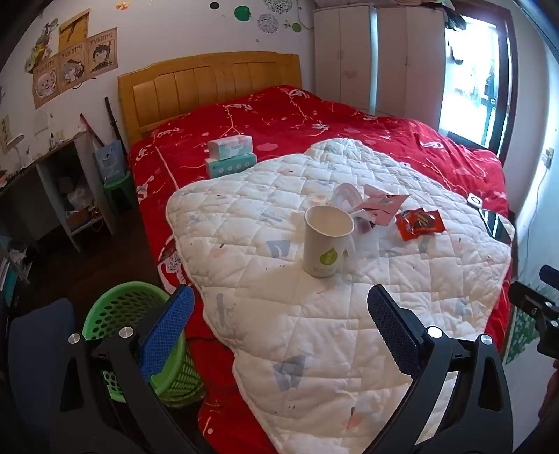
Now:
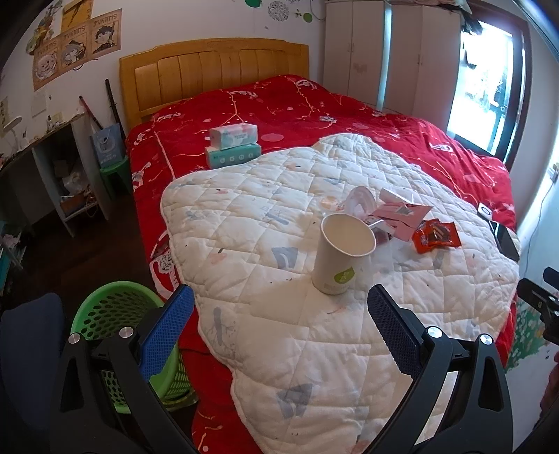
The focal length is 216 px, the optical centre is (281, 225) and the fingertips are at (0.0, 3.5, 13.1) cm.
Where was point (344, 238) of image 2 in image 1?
[326, 225]
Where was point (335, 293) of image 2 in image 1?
[323, 276]
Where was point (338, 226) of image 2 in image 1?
[321, 216]
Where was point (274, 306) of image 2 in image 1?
[269, 289]
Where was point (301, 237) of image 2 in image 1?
[294, 232]
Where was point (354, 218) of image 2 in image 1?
[336, 209]
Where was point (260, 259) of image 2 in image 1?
[257, 250]
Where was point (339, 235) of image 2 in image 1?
[322, 223]
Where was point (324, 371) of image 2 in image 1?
[316, 344]
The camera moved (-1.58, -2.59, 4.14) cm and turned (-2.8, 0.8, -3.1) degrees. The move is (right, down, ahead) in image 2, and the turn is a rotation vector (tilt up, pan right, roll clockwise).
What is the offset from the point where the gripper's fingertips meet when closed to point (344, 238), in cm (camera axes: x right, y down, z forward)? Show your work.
In image 1: (326, 225)
Lens distortion: small
With the camera's turn undone = (326, 225) rotated by (2.8, -0.8, 3.1) degrees = (323, 217)
Parallax in x = 323 - 344 = -21 px
Pixels from centre = 323 - 281 = 42 px
Depth = (focal length × move right - pixels from centre × move ahead) / parallax = (216 × (-1.58) - 42 × 4.14) / (-21) = (-341.28 - 173.88) / (-21) = -515.16 / (-21) = 24.5 cm
Right of the camera ≈ 7.4 cm
Down from the camera ≈ 1.5 cm
From the fingertips = (right, down, depth) - fingertips = (7.4, 1.5, 24.5) - (0.0, 3.5, 13.1) = (7.4, -2.0, 11.4) cm
Would the fingertips close on that exact spot? no
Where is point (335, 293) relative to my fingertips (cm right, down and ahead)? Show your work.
In image 1: (323, 276)
Lens distortion: too large to triangulate
Depth ≈ 25.9 cm
Right of the camera ≈ 6.9 cm
Down from the camera ≈ 8.7 cm
From the fingertips = (right, down, depth) - fingertips = (6.9, 8.7, 25.9) - (0.0, 3.5, 13.1) = (6.9, 5.2, 12.8) cm
Would the fingertips close on that exact spot? no
